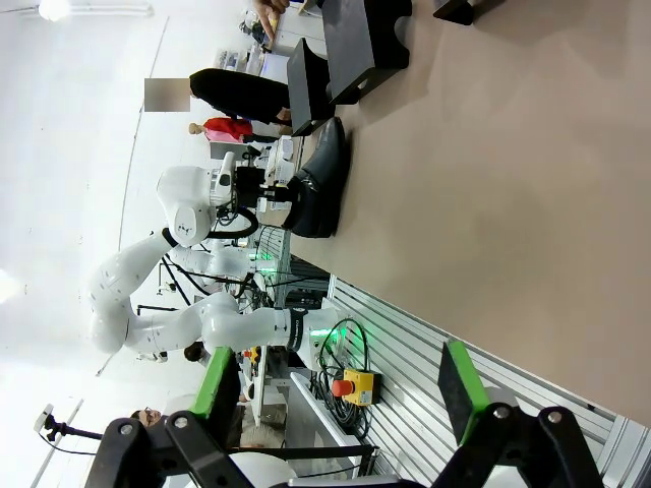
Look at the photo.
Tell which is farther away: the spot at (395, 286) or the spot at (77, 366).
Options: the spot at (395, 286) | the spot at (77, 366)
the spot at (77, 366)
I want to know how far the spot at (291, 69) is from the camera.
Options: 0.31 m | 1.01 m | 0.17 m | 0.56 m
1.01 m
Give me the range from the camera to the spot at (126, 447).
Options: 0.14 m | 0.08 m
0.08 m
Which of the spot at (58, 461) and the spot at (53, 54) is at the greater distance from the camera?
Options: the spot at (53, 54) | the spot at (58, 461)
the spot at (53, 54)
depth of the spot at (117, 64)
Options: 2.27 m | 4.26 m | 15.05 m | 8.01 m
4.26 m
